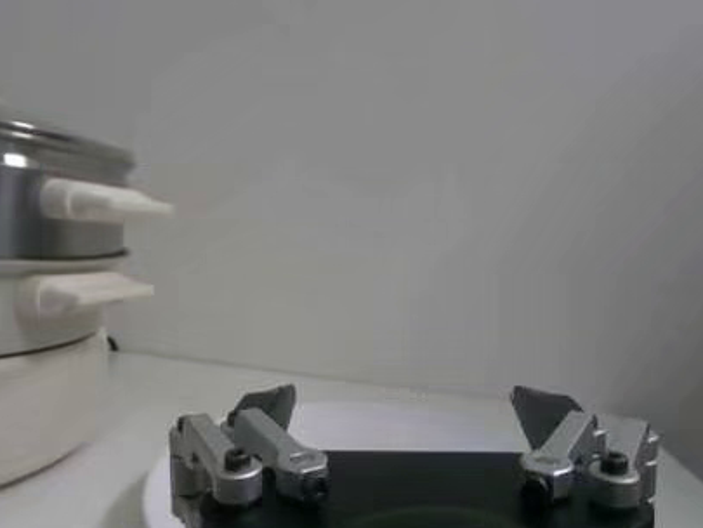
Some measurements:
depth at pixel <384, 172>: 70.0 centimeters
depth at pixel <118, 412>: 53.1 centimeters
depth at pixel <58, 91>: 71.6 centimeters
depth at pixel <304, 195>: 70.8 centimeters
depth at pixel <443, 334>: 71.6 centimeters
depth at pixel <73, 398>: 41.4 centimeters
